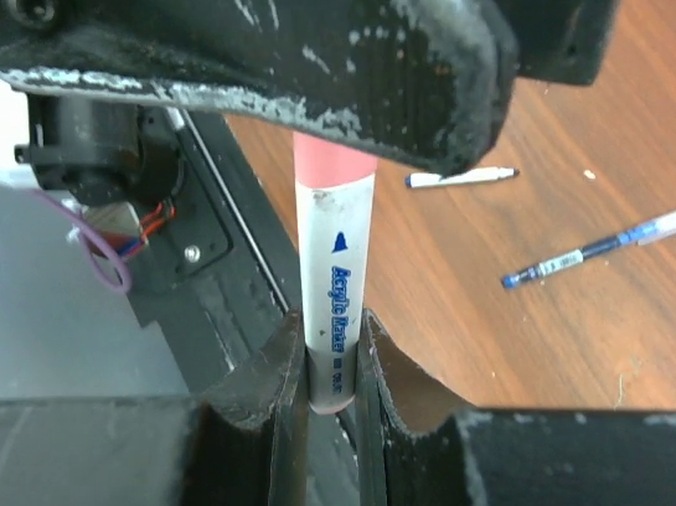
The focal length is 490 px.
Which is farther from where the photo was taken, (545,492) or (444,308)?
(444,308)

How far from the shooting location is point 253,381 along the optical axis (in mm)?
86

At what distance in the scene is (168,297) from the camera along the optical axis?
44.3cm

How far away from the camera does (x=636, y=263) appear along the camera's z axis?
0.35m

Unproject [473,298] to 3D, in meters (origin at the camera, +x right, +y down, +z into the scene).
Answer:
(0.105, 0.035, 0.378)

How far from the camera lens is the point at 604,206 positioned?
0.36 meters

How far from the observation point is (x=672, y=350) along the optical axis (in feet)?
1.11

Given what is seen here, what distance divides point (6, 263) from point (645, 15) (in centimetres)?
61.9

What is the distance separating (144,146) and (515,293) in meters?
0.31

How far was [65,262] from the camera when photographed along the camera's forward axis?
47.9 cm

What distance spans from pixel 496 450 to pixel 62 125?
1.145 feet

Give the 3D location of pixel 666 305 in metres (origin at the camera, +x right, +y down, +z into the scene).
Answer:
(0.233, 0.037, 0.343)

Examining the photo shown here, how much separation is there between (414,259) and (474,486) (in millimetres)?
364

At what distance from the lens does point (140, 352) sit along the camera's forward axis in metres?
0.45

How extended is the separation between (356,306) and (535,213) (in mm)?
303

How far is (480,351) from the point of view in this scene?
0.37 m

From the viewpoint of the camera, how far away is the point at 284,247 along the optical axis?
16.74 inches

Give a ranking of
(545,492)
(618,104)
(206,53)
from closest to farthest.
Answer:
(545,492), (206,53), (618,104)

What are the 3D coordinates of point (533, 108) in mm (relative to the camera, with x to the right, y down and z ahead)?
(153, -113, 379)

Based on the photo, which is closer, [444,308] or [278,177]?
[444,308]

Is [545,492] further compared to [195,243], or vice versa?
[195,243]

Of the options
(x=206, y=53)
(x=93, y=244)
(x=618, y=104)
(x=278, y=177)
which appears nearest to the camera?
(x=206, y=53)

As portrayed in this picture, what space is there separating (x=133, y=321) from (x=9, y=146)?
201 millimetres
